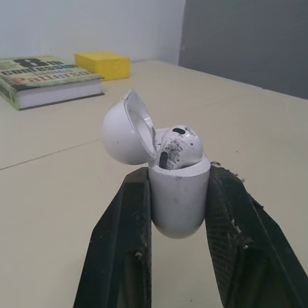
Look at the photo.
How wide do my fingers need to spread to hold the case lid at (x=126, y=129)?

16 millimetres

